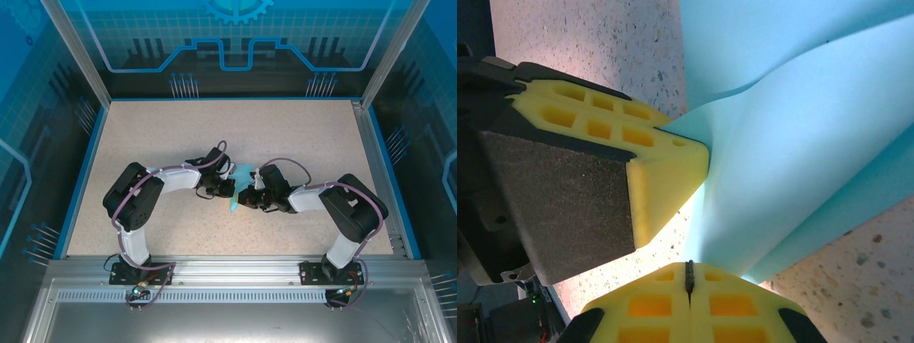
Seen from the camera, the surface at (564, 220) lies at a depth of eight centimetres.
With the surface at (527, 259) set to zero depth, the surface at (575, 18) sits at ten centimetres.
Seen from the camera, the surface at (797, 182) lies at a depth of seven centimetres.
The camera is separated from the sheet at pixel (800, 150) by seven centimetres.
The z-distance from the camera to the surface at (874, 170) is seven centimetres.
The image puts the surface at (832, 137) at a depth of seven centimetres.
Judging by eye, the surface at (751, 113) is eight centimetres from the camera.
